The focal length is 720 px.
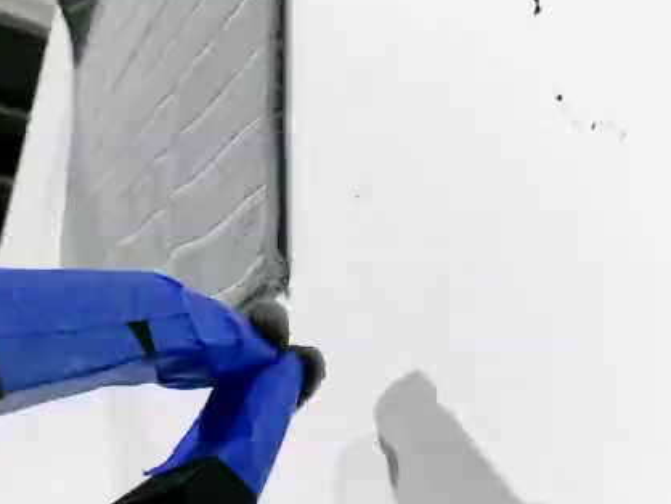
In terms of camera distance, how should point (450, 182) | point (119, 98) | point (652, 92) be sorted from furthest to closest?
point (119, 98) > point (450, 182) > point (652, 92)

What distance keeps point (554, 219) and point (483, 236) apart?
1.7cm

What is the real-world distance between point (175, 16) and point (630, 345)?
286mm

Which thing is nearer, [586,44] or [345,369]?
[586,44]

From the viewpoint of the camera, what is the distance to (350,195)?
0.18 m

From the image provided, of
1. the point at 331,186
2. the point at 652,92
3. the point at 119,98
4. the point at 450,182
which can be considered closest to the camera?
the point at 652,92

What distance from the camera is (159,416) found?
0.920ft

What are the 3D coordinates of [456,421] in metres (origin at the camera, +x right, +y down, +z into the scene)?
(0.023, 0.032, 0.136)

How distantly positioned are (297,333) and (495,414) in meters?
0.08

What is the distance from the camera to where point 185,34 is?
12.68 inches

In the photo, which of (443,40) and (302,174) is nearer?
(443,40)

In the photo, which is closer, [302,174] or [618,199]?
[618,199]

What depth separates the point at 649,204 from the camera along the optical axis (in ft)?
0.36

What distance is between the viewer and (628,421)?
105mm

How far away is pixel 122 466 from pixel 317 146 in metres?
0.18

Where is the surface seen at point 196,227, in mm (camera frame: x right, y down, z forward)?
(-51, -9, 268)

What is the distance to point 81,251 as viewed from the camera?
0.44 metres

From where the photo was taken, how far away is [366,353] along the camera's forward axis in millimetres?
165

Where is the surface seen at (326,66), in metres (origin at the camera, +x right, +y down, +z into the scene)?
(-0.002, -0.052, 0.206)

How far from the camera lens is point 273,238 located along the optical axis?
207 millimetres

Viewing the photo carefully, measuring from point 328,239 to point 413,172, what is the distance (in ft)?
0.12

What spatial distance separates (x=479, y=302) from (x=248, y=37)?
0.512ft

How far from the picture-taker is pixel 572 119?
125 millimetres
